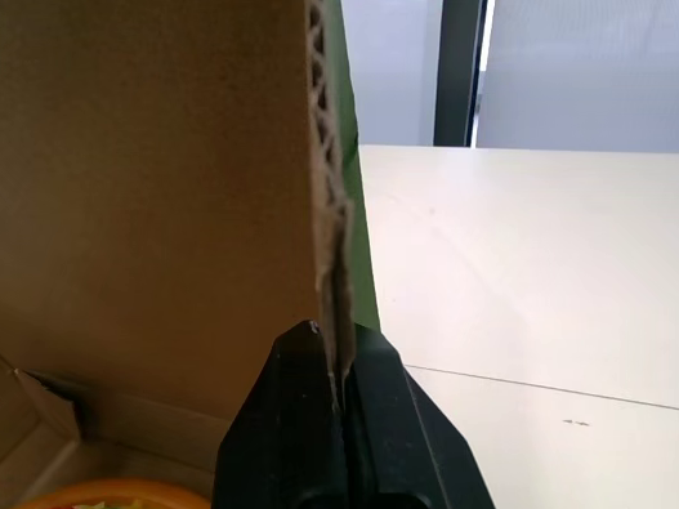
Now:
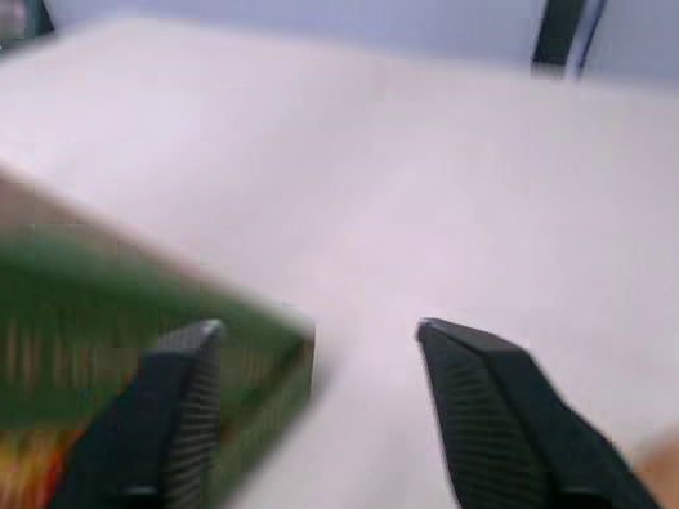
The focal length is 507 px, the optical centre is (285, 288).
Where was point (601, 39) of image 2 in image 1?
[494, 107]
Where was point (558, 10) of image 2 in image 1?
[456, 87]
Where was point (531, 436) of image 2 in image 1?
on the gripper
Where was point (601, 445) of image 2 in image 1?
on the gripper
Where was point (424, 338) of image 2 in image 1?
on the gripper
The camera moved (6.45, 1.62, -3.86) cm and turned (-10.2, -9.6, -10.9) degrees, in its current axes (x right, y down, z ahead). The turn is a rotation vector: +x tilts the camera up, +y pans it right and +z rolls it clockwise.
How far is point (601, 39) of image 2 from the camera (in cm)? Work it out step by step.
Match in image 1: (494, 107)
Lens distortion: small
Without the rotation = (494, 107) rotated by (10.2, 9.6, 10.9) degrees = (672, 34)
Parallax in x = 672 - 601 = 71 px
Pixels from centre = 672 - 285 = 387 px
Depth = (focal length · move right - pixels from centre · move ahead) / parallax = (507 · 6.45 - 387 · (-3.86)) / 71 = (3270.15 - (-1493.82)) / 71 = 4763.97 / 71 = 67.1 cm
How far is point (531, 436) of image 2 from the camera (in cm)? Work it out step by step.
Match in image 1: it moves with the camera, so can't triangulate
Depth ≈ 6.3 cm
